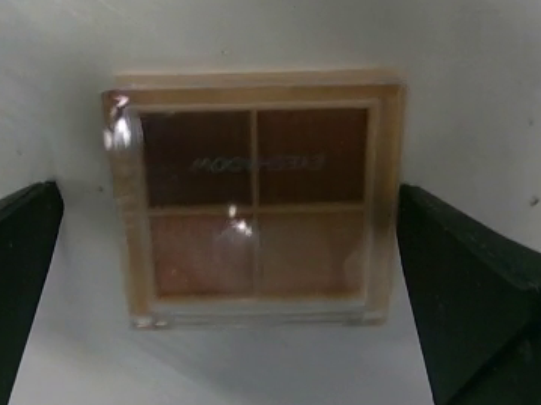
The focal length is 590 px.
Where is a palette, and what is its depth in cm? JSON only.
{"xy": [255, 179], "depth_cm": 14.5}
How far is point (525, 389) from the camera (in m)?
0.080
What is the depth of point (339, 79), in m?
0.138
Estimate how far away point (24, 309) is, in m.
0.129
